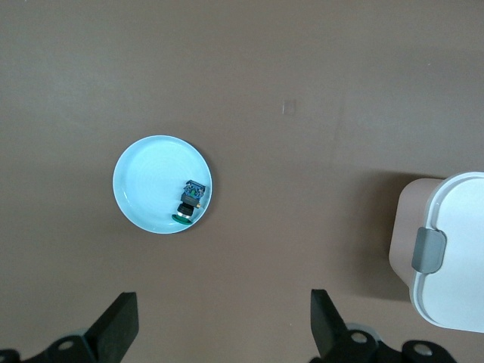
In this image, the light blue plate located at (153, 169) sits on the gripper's left.
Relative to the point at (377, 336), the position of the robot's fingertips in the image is higher.
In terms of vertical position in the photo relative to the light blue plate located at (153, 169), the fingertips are further down.
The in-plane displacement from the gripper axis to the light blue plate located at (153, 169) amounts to 16.1cm left and 5.6cm up.
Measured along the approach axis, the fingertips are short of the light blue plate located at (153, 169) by 39.2cm.
